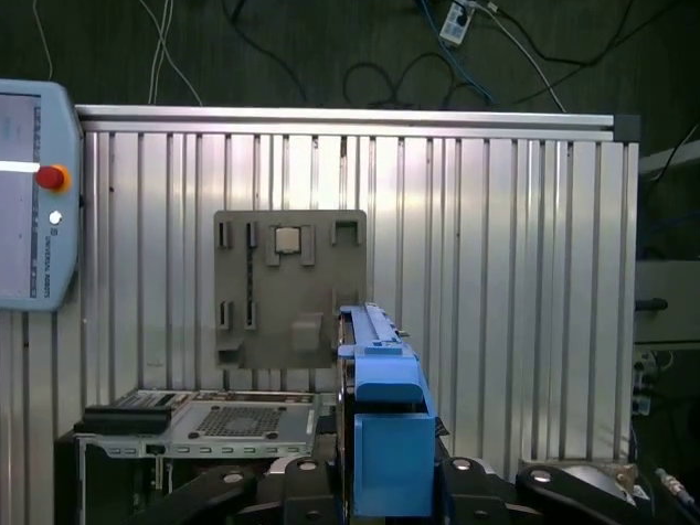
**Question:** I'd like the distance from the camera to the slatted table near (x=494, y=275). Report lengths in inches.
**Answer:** I'd say 24.3 in.

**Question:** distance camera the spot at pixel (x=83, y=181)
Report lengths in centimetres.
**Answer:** Its depth is about 59.8 cm.

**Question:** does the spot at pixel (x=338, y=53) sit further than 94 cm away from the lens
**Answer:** Yes.

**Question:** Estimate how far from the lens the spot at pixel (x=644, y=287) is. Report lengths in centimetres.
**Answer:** It's about 106.8 cm away.

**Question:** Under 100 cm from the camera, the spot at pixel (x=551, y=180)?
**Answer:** Yes.

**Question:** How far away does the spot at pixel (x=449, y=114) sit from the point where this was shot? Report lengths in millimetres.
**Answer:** The spot at pixel (x=449, y=114) sits about 611 mm away.

